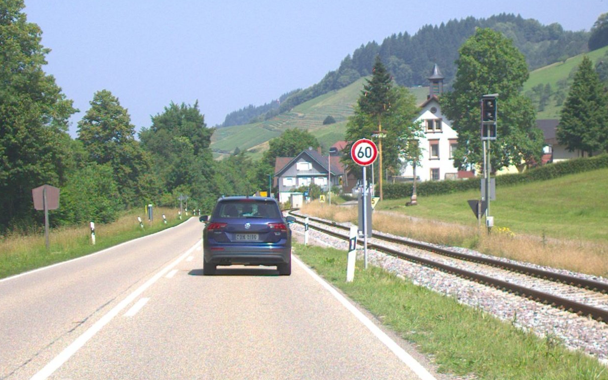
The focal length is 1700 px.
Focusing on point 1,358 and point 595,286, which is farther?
point 595,286

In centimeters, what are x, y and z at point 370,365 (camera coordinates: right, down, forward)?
(64, 168, 1640)

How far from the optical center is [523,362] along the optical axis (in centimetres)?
1655

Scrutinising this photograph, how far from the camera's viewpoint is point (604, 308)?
28286mm

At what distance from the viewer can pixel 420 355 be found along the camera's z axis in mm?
17495

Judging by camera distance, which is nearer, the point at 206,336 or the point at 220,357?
the point at 220,357

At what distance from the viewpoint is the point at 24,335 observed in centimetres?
2022

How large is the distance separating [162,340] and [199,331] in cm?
140

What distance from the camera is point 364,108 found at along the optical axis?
38.2 meters

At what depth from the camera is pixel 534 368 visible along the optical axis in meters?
16.1

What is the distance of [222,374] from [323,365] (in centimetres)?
132

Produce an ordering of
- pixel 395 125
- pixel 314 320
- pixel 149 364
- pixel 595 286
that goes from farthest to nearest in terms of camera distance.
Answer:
pixel 395 125 > pixel 595 286 > pixel 314 320 > pixel 149 364

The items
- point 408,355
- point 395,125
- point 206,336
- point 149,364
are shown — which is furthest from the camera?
point 395,125

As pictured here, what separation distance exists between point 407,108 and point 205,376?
915 inches

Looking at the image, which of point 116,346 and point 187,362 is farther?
point 116,346

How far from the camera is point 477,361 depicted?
1654 cm

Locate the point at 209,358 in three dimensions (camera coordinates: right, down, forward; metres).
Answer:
(-0.94, 1.67, 16.91)

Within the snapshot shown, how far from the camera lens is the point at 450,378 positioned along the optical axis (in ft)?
49.1

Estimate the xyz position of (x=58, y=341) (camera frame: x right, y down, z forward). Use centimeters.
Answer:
(-275, 169, 1905)

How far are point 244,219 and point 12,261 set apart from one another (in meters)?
11.8

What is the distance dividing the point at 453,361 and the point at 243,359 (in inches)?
81.6

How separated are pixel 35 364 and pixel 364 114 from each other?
72.7ft

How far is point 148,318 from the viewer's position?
2302 cm
